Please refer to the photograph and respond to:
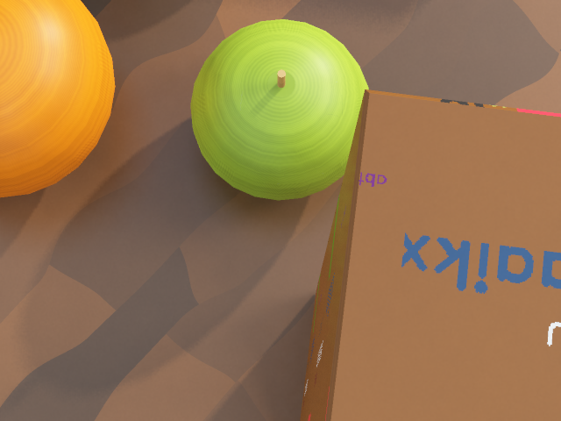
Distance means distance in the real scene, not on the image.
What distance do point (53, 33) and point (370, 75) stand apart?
12.4cm

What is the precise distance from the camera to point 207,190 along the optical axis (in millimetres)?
422

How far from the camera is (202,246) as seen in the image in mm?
418

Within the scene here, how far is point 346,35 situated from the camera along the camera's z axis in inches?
17.13

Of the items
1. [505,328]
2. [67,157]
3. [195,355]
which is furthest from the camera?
[195,355]

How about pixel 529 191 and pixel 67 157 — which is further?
pixel 67 157

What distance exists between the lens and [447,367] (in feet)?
0.598

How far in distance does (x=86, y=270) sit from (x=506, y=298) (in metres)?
0.254

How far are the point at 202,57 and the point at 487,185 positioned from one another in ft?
0.845

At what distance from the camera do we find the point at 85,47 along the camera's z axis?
1.228 ft

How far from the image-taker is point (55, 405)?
40.5 cm

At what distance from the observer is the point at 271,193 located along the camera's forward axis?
388mm

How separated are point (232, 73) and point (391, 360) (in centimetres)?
20.8

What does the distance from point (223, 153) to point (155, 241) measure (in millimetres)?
54

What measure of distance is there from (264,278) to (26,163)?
0.313ft

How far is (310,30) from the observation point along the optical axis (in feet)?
1.266

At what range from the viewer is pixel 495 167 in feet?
0.621

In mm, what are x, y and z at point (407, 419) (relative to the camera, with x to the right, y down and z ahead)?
(20, 32, 180)

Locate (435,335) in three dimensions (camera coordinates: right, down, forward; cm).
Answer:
(2.4, 2.0, 18.3)

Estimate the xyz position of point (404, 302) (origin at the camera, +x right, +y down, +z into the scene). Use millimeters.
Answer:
(20, 14, 184)

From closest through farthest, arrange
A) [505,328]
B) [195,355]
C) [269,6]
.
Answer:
[505,328], [195,355], [269,6]

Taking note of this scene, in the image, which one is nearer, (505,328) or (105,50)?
(505,328)
